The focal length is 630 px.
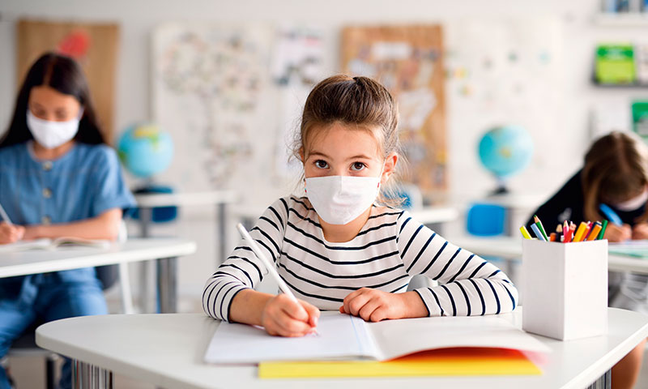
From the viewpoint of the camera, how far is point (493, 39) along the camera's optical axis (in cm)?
439

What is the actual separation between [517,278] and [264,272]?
3465mm

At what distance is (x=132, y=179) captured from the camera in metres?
4.55

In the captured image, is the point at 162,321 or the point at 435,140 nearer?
the point at 162,321

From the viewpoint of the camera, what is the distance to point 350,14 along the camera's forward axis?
451cm

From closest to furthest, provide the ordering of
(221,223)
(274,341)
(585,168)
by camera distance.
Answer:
(274,341) < (585,168) < (221,223)

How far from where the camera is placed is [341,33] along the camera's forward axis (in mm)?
4527

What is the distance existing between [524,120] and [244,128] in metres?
1.98

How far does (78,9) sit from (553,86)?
3404 mm

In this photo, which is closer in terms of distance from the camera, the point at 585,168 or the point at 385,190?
the point at 385,190

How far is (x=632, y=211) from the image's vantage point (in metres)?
2.05

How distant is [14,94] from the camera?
450 centimetres

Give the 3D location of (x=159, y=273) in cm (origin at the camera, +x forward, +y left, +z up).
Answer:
(176, 46, -22)

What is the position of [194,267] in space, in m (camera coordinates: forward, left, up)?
(4.61, 0.94, -0.53)

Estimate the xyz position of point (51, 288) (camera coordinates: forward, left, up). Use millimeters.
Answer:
(1709, 737, -255)

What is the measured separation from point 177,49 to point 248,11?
1.88 ft

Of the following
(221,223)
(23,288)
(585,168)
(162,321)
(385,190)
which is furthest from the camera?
(221,223)

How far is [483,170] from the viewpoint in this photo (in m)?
4.43

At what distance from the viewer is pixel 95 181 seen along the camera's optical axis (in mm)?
2012

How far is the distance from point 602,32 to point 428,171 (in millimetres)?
1523

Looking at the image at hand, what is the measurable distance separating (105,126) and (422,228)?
381 centimetres

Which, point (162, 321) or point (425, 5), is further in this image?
point (425, 5)

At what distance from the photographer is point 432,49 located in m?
4.44
